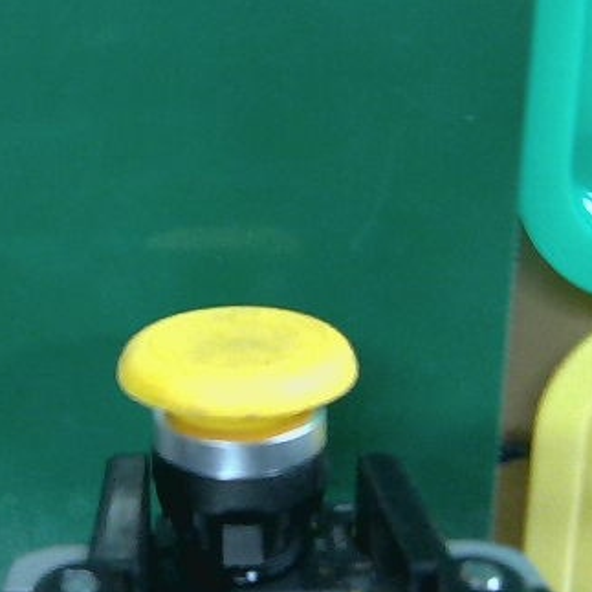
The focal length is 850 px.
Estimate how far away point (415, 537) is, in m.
0.126
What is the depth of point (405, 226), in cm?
17.4
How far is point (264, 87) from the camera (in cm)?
16.8
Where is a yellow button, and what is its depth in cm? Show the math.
Position in the image: (233, 372)
Edge pixels: (118, 372), (356, 372)
Size in the image = 356 - 118 = 238 px
True size ≈ 4.2 cm
Distance from the camera = focal length * true size / size in the image = 850 * 4.2 / 238 = 15.0 cm
